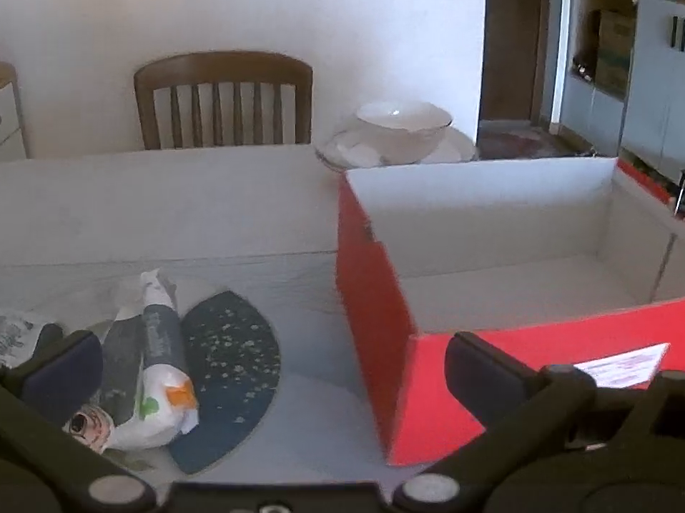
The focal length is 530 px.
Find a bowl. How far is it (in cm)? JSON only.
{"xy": [404, 132], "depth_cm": 56.4}
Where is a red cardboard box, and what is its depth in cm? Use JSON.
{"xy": [563, 261], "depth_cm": 47.0}
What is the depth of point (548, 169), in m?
0.43
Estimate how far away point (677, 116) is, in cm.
181.9
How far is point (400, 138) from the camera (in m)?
0.57
